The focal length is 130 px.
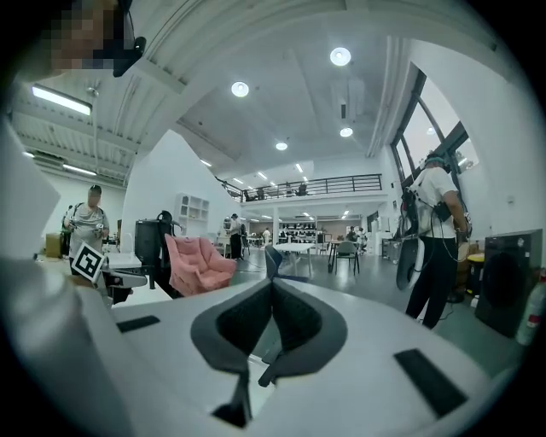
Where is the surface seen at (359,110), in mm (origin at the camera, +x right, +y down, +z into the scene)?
(2958, -3604, 3132)

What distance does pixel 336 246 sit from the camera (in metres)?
2.792

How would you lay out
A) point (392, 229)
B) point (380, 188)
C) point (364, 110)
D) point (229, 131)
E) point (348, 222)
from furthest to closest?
point (348, 222) > point (229, 131) > point (380, 188) > point (392, 229) > point (364, 110)

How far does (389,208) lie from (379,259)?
207.7 cm

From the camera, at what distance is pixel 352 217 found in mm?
5944

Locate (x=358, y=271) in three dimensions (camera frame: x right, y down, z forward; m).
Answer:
(1.961, 1.274, 2.480)

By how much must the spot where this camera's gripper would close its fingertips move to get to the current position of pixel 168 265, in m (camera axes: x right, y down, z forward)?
(-1.315, 0.567, 1.199)

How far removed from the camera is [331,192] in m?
5.566

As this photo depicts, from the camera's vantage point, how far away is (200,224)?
3.428 m

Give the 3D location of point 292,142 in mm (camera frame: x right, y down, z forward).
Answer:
(965, -3651, 5866)

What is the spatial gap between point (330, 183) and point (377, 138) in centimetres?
277.3

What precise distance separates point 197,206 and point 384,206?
7103mm

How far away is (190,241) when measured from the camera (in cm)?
144.3

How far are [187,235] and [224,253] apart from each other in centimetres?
142.7

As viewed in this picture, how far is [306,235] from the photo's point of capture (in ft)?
19.241

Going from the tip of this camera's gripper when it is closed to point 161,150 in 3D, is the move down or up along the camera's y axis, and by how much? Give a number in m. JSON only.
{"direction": "up", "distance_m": 1.655}

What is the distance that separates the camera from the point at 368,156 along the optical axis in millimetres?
4939

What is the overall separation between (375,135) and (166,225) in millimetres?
6496

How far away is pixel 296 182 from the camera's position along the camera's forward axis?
656.1 centimetres

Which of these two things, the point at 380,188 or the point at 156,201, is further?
the point at 380,188

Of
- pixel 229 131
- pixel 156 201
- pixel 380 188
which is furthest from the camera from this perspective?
pixel 229 131

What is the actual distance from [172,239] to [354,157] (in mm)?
7203

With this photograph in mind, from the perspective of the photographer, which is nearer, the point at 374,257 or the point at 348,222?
the point at 374,257

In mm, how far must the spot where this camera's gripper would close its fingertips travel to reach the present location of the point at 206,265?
1682

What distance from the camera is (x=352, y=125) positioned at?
3.972 meters

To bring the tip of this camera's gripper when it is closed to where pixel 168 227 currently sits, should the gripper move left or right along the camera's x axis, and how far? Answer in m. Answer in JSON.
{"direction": "left", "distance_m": 1.281}

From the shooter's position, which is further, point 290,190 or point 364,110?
point 290,190
